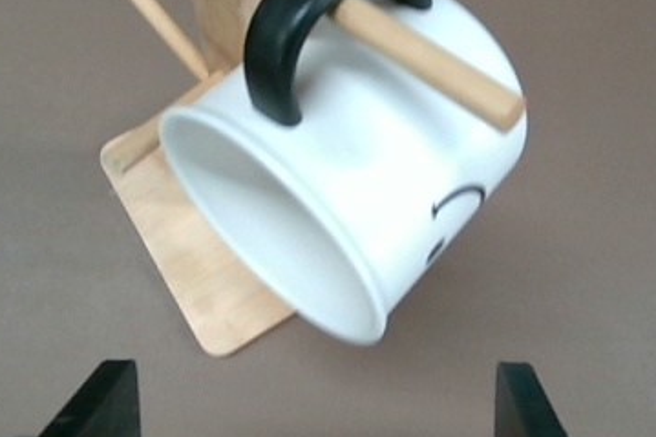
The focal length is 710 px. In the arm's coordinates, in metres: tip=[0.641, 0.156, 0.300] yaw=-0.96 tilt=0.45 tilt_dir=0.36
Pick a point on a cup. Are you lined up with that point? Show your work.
Cup: pixel (337, 170)
Where the gripper would land: (293, 404)
Error right in the image ≈ 0.006 m
Error up in the image ≈ 0.061 m
Image right, in the arm's axes = (cos(yaw), sin(yaw)) = (cos(-0.96), sin(-0.96)) = (0.574, -0.819)
Image up, in the arm's axes = (-sin(yaw), cos(yaw)) = (0.819, 0.574)
Move = error right × image right + error up × image up = 0.006 × (0.574, -0.819) + 0.061 × (0.819, 0.574) = (0.053, 0.030) m
Target = tip + move = (0.641, 0.156) + (0.053, 0.030) = (0.694, 0.186) m
Distance to move = √(0.053² + 0.030²) = 0.061 m
Lined up (within 0.02 m)? 0.061 ≥ 0.02, so no
